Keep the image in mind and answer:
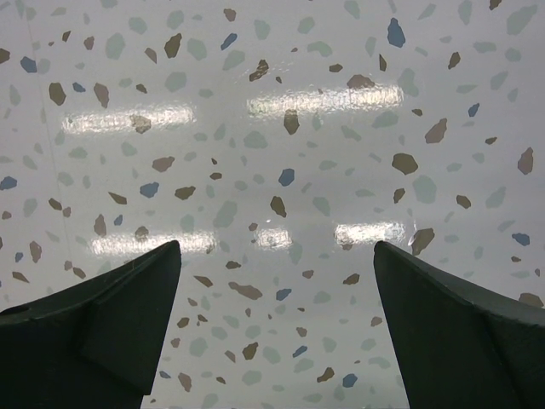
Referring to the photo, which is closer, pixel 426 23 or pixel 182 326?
pixel 426 23

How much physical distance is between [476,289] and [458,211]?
206 millimetres

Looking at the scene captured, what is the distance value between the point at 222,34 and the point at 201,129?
0.253 ft

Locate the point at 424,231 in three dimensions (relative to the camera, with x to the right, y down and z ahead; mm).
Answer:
(121, 18, 279)

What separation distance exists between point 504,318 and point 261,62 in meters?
0.252

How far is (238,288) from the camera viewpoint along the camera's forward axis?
0.302 m

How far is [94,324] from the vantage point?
0.081 metres

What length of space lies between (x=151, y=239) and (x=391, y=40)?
0.851ft

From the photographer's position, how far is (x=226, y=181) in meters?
0.286

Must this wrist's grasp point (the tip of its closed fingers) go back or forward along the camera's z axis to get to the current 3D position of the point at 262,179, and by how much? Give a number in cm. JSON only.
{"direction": "forward", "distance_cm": 13.4}

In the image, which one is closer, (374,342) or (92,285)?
(92,285)

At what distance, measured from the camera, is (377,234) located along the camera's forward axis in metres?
0.283

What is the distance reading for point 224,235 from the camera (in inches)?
11.60

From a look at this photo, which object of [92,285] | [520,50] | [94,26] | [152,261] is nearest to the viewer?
[92,285]

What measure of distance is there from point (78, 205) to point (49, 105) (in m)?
0.090

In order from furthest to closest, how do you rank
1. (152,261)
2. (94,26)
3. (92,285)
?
(94,26) → (152,261) → (92,285)

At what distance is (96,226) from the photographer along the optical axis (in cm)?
30.3

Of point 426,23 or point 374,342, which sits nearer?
point 426,23

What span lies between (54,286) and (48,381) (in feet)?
1.006

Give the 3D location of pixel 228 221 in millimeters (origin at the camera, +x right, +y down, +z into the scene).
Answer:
(-44, 11, 292)

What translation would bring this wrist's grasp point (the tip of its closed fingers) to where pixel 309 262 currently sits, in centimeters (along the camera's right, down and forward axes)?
(2.8, 2.8, 14.3)

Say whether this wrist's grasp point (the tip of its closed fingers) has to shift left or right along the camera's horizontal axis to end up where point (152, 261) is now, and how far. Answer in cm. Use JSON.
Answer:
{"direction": "left", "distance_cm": 4.3}

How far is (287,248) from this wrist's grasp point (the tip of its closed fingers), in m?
0.144

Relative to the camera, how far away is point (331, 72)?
264mm

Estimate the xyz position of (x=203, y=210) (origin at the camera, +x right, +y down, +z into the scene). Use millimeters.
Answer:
(-66, 1, 292)

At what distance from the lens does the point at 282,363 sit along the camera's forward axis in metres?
0.311

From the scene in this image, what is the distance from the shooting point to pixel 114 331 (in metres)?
0.090
